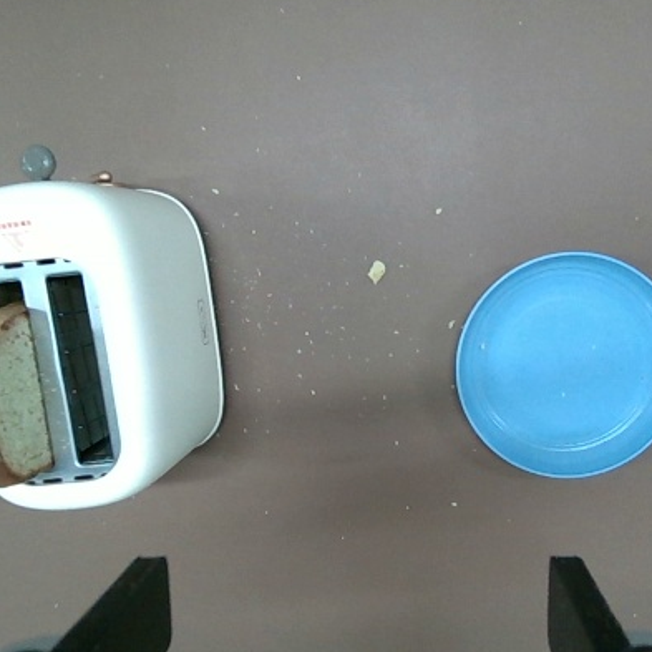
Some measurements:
Is the toaster lost if only the right half of the frame is kept?
Yes

After mirroring the image left-to-right, on which side of the gripper, right or left, would the toaster sit?
Right

To drop the blue plate at [571, 357] out of the shot soonest, which way should the camera pan, left or right?
Left

